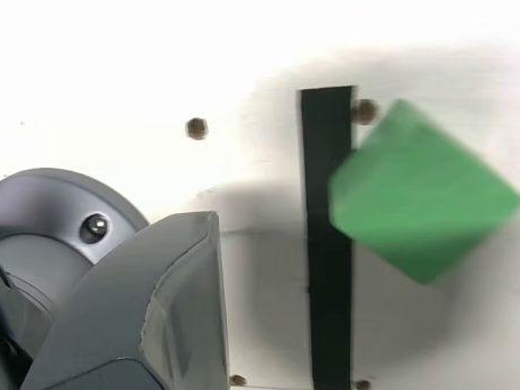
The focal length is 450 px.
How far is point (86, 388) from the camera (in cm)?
7.1
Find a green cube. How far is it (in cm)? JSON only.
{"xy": [413, 194], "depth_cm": 13.3}
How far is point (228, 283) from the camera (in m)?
0.212
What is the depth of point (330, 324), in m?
0.211
